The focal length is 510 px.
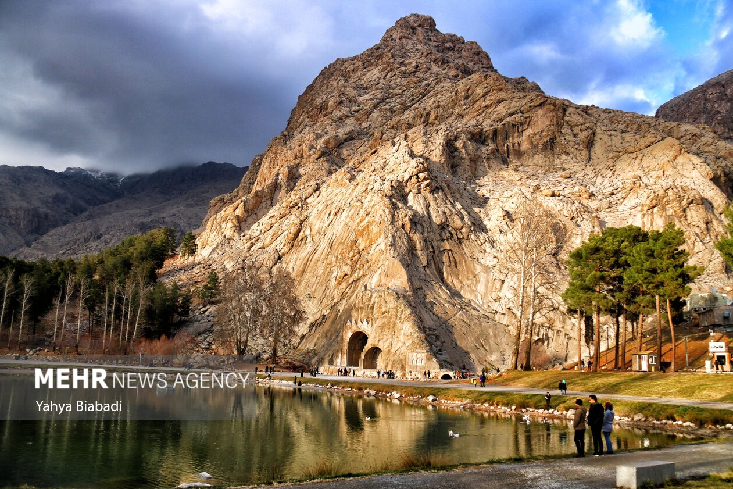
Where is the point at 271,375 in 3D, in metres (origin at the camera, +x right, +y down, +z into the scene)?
(-10.80, 14.92, 58.07)

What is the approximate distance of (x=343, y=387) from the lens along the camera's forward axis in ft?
160

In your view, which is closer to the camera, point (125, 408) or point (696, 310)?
point (125, 408)

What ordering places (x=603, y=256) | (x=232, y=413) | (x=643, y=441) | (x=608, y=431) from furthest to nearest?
1. (x=603, y=256)
2. (x=232, y=413)
3. (x=643, y=441)
4. (x=608, y=431)

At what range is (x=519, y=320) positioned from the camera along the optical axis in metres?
49.7

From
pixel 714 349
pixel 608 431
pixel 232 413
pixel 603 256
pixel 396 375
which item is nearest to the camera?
pixel 608 431

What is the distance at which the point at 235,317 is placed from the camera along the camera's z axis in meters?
74.9

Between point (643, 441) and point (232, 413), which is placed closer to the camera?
point (643, 441)

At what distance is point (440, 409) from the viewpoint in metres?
36.4

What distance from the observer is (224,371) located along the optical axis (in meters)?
66.9

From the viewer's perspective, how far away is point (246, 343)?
7403 cm

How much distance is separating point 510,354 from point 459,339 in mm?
7436

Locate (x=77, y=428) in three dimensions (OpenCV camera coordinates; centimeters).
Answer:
(-1429, 908, 2532)

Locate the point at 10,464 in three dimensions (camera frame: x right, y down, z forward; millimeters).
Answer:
(-12258, 7588, 17649)

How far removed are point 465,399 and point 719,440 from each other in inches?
812

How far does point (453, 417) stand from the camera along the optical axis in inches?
1245

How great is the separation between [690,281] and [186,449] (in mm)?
39958

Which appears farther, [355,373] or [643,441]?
[355,373]

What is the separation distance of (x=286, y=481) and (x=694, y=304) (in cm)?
7208

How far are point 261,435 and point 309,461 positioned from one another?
20.2ft

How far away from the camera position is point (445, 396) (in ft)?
132

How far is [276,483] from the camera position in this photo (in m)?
13.7

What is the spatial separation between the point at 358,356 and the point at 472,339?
16.0 m
